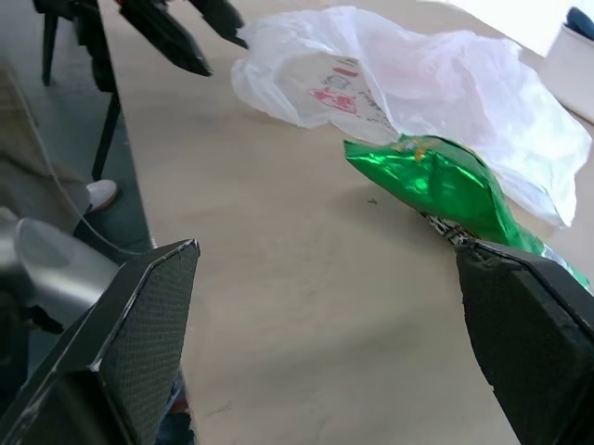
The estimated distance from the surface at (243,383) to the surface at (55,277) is 28.4 centimetres.
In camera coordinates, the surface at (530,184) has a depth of 32.9 centimetres.
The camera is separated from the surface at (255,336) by 21.0 centimetres.
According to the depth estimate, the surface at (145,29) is 29.0 centimetres from the camera.
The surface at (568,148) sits 32.2 centimetres from the camera.
